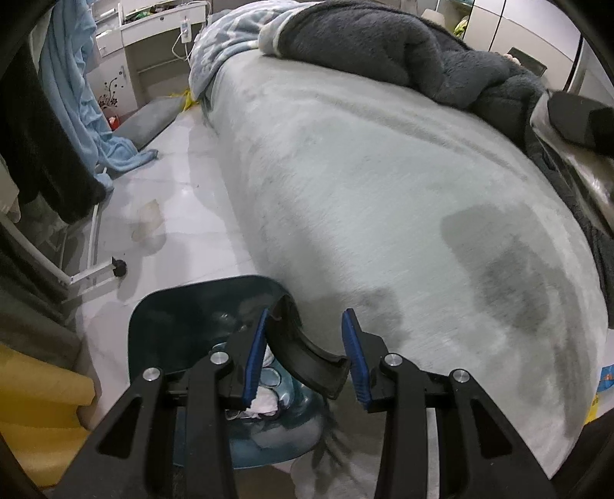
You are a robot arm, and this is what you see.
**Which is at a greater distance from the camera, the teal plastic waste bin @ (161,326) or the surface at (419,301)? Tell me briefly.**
Farther: the teal plastic waste bin @ (161,326)

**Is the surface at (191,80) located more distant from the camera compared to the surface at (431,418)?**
Yes.

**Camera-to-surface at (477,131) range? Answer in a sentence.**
That's 24.4 centimetres.

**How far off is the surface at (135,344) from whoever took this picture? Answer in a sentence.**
I'd estimate 22.1 centimetres.

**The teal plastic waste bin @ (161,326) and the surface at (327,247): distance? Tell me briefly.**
~27.5 centimetres

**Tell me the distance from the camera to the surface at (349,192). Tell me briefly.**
Somewhere near 16.3 centimetres.

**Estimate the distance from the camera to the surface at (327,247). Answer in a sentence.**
That's 16.5 centimetres.

